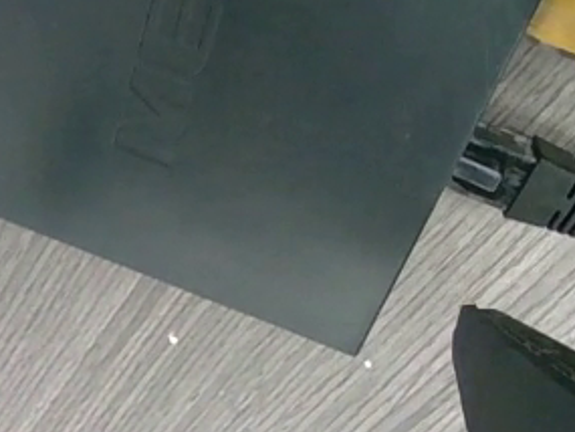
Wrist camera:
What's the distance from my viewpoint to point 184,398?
8.4 in

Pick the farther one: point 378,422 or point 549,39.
point 378,422

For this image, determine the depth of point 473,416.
5.5 in

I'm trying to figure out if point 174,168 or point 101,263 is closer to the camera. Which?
point 174,168

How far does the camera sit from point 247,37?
5.4 in

